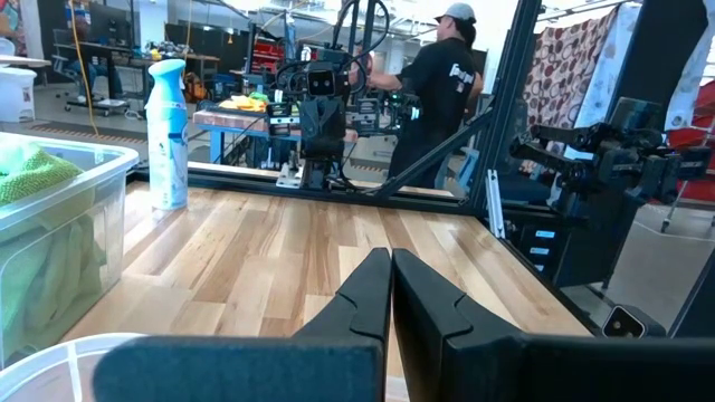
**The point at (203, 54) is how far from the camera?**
Close to 438.6 centimeters.

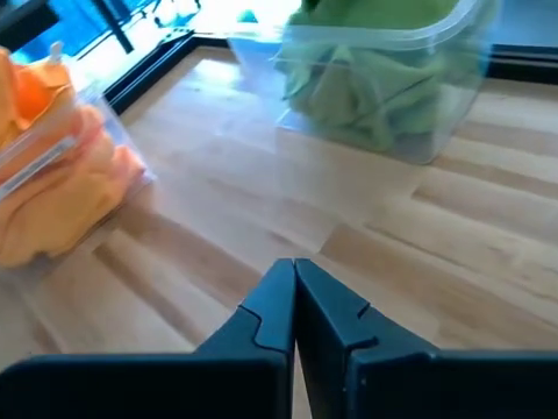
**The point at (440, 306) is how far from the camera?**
Close to 29.2 centimeters.

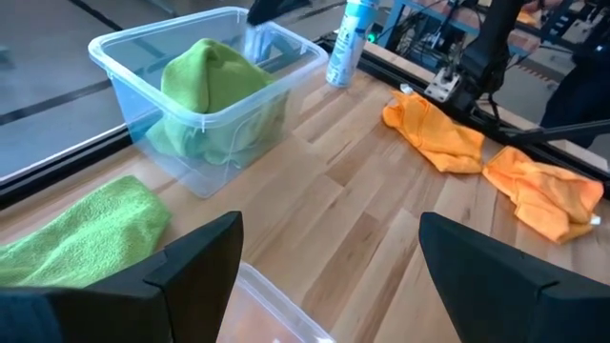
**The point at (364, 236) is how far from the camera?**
Close to 42.7 centimeters.

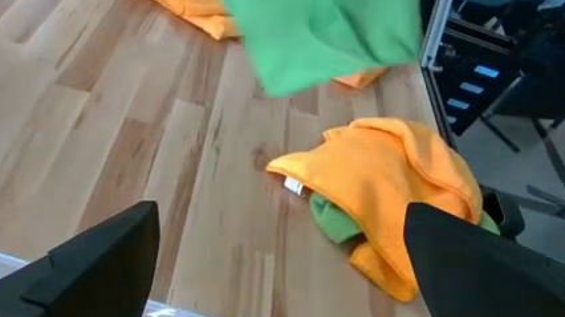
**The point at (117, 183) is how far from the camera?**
Close to 39.3 centimeters.

